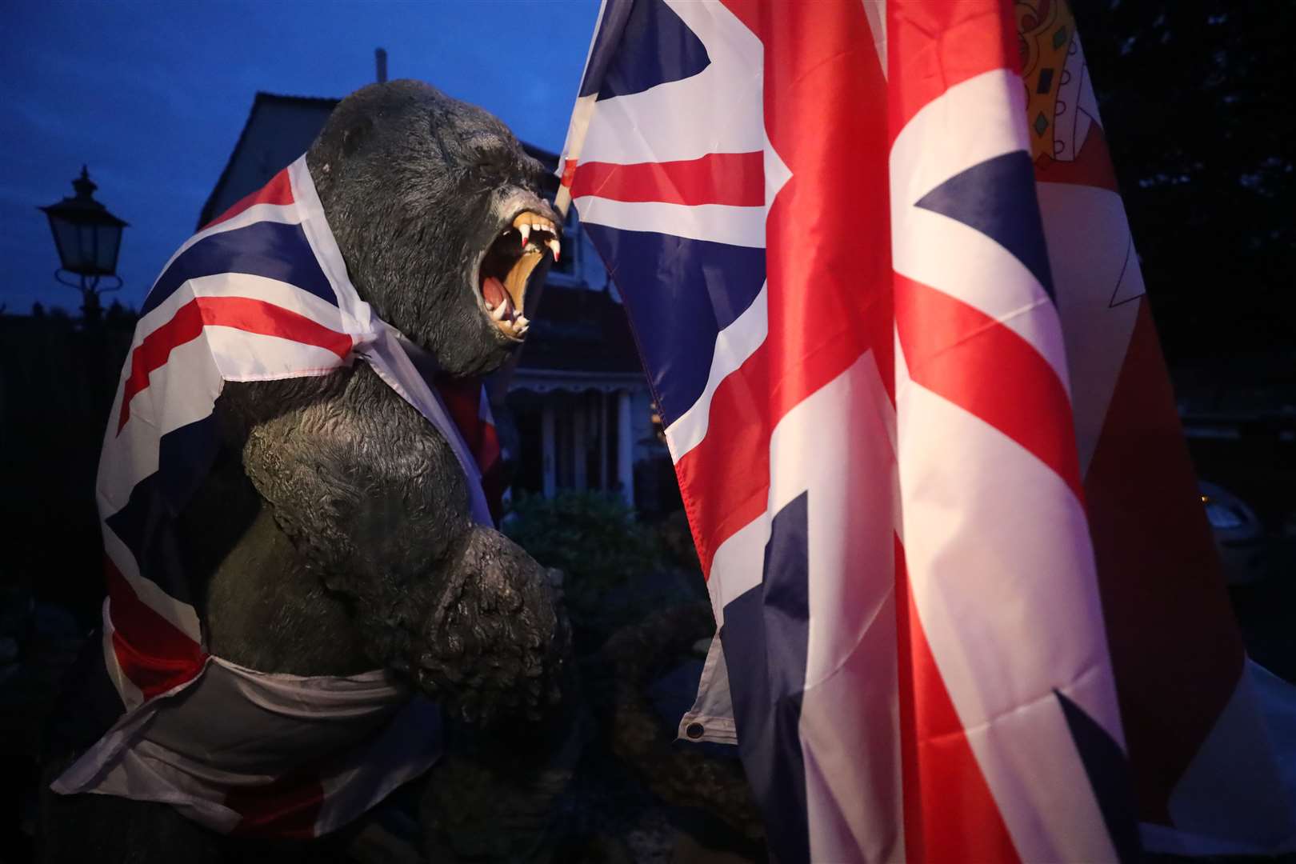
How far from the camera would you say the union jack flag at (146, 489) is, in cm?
148.0 centimeters
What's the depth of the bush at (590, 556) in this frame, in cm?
357.5 centimeters
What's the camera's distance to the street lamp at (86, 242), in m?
3.507 meters
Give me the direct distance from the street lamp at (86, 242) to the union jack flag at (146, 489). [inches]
106.2 inches
